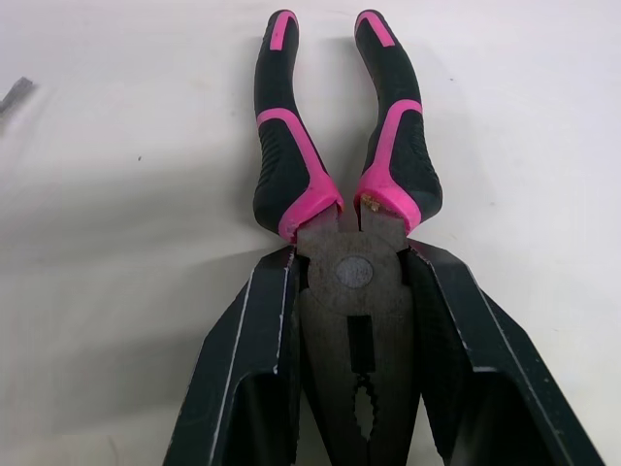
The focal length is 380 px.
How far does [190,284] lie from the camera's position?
10.3cm

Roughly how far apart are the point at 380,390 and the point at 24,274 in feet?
0.32

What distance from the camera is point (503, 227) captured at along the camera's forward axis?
0.384 feet

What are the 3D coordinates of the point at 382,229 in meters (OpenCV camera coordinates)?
(0.017, -0.001, 0.089)

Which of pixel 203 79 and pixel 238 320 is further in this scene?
pixel 203 79

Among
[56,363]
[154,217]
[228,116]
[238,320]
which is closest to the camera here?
[238,320]

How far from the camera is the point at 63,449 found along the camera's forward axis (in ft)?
0.26

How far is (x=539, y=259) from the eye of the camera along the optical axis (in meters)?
0.11

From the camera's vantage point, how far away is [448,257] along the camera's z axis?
79 millimetres

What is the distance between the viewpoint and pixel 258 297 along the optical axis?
0.07 m

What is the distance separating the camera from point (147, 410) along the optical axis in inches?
3.35

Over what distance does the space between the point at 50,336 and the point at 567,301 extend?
0.14 meters

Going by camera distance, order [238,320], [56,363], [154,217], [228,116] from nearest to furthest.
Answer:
[238,320], [56,363], [154,217], [228,116]

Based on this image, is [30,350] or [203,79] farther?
[203,79]

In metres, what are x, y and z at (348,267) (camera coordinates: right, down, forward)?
(0.008, 0.007, 0.082)

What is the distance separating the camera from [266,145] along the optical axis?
102 mm

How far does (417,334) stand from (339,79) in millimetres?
113

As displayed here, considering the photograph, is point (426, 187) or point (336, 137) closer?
point (426, 187)

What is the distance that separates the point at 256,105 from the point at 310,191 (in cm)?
3.9

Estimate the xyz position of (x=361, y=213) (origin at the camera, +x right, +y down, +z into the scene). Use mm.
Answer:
(12, -5, 92)

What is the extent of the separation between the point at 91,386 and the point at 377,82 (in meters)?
0.12

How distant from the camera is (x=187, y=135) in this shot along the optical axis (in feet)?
0.44
